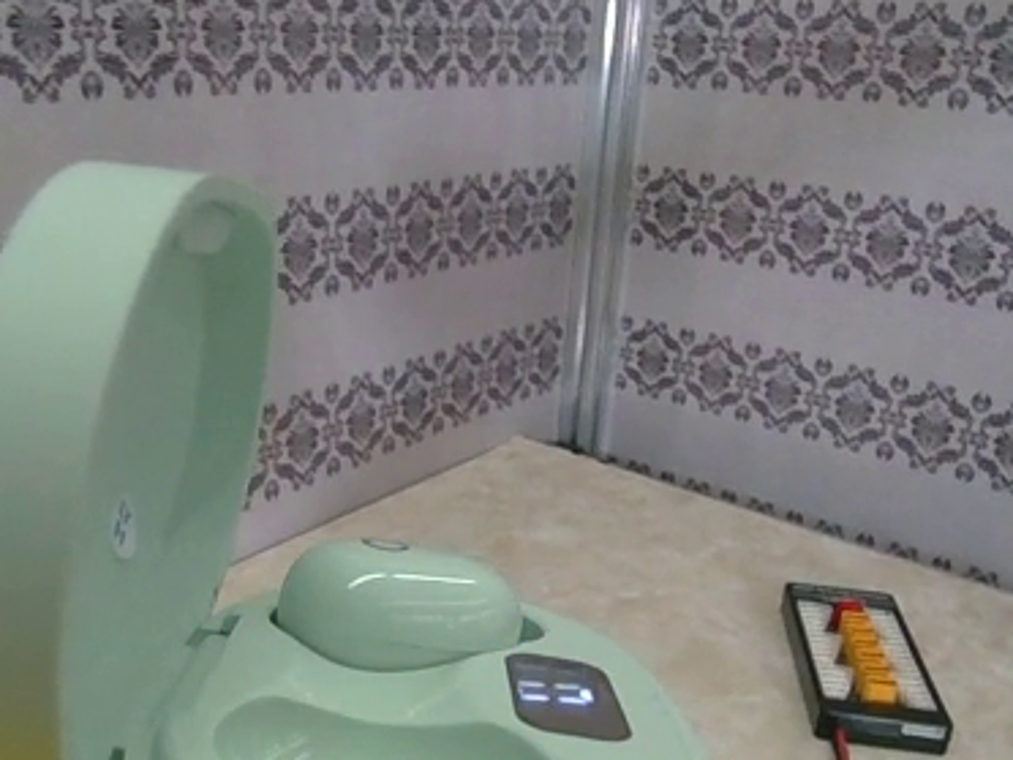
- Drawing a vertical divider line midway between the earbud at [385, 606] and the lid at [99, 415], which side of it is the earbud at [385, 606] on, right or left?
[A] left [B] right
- [B]
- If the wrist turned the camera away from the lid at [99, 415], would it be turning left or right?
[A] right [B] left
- [A]
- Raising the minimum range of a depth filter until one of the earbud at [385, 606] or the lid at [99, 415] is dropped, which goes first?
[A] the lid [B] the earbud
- [A]
